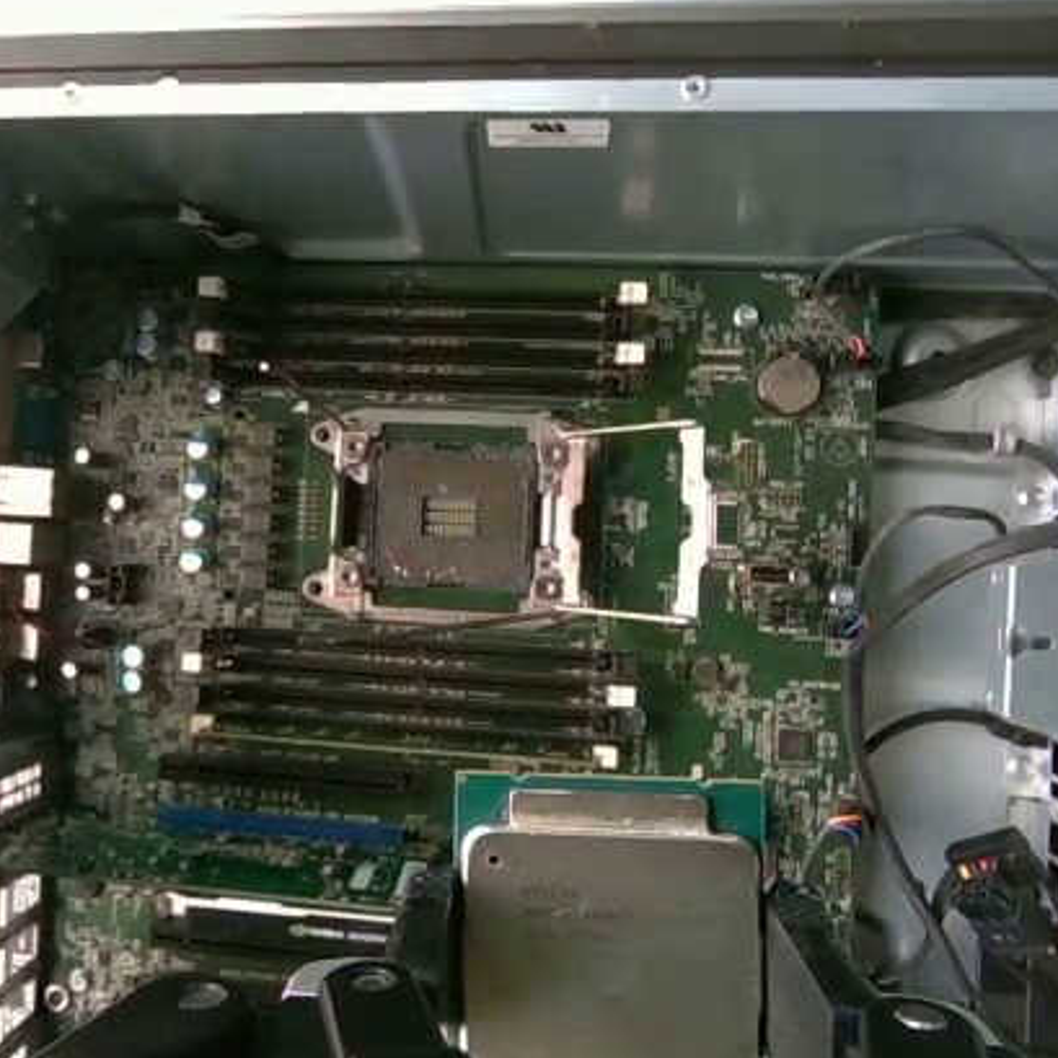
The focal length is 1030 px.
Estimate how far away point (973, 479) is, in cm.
35.6
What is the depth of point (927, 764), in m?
0.349
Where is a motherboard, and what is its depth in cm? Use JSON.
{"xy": [417, 531], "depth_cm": 36.6}
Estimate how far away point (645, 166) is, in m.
0.274
